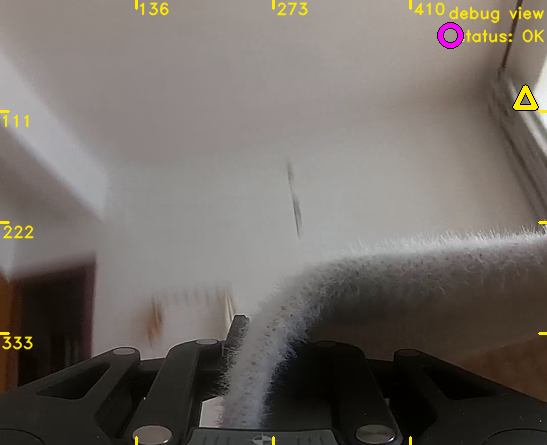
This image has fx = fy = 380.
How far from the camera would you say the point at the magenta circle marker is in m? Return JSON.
{"answer_m": 1.65}
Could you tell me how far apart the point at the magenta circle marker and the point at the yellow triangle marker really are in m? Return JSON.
{"answer_m": 0.55}
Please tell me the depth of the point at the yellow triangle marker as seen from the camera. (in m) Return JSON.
{"answer_m": 1.66}
